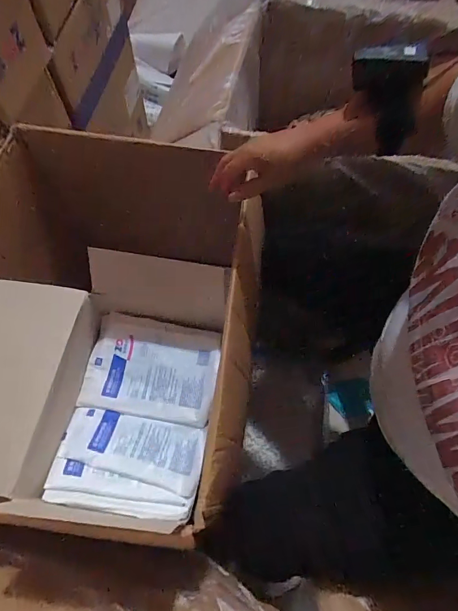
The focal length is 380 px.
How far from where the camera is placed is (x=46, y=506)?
0.449m

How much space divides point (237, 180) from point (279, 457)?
2.274 feet

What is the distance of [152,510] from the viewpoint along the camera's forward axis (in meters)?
0.472

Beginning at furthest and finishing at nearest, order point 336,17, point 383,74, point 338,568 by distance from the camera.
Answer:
point 336,17 → point 338,568 → point 383,74

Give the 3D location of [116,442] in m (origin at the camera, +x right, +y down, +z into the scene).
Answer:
(-0.151, 0.185, 0.507)

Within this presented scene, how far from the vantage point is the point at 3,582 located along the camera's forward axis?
1.409 ft

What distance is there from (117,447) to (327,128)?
0.477 m

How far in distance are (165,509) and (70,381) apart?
0.214m

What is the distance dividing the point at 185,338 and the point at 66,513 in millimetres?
270

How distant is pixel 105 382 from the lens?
545mm

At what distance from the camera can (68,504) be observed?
0.457 metres

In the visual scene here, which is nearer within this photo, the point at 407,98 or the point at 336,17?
the point at 407,98

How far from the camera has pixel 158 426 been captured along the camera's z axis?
528 mm

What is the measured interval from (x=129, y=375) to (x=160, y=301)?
0.388ft

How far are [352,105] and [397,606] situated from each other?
58.2 cm

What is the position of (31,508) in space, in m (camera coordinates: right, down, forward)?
(-0.233, 0.239, 0.443)

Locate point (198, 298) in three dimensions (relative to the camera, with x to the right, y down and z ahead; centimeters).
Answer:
(-4.8, -1.1, 59.0)

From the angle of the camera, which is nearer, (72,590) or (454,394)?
(454,394)

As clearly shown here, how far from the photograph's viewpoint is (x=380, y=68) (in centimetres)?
39.1

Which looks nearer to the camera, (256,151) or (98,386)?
(256,151)

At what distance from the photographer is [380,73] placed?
392 millimetres

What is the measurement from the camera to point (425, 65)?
38.0 centimetres

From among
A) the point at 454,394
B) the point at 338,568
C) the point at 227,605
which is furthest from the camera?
the point at 338,568
